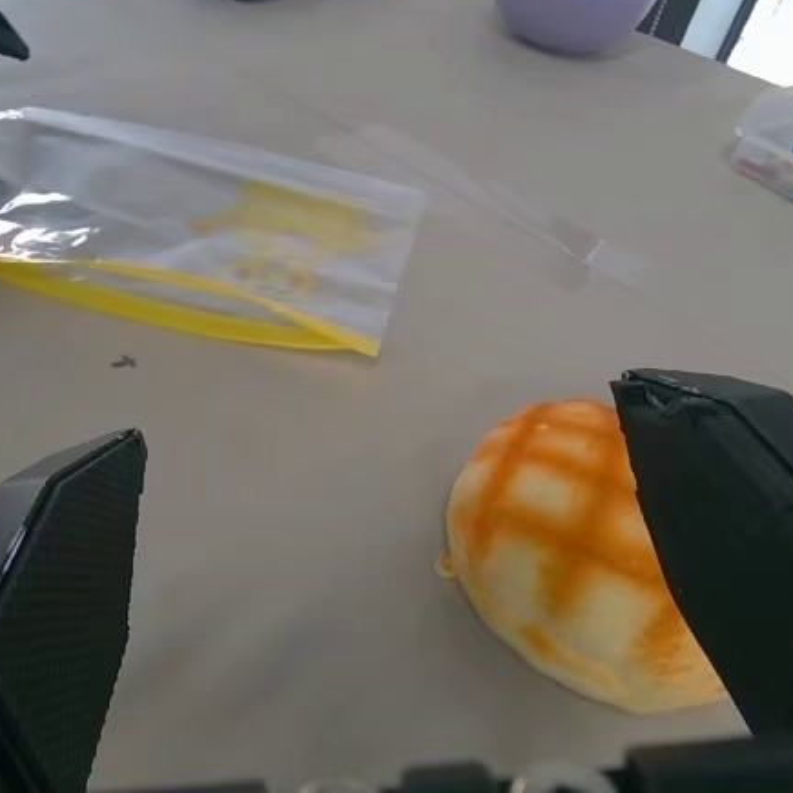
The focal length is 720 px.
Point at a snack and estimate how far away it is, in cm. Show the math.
Position in the image: (571, 547)
Edge pixels: (501, 422), (613, 706)
Size in pixels = √((613 - 501)² + (706 - 422)²) = 305 px
Actual size ≈ 8.4 cm
Depth = focal length × actual size / size in pixels = 720 × 8.4 / 305 = 19.8 cm
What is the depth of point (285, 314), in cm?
29.2
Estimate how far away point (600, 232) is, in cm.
37.0
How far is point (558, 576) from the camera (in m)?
0.182
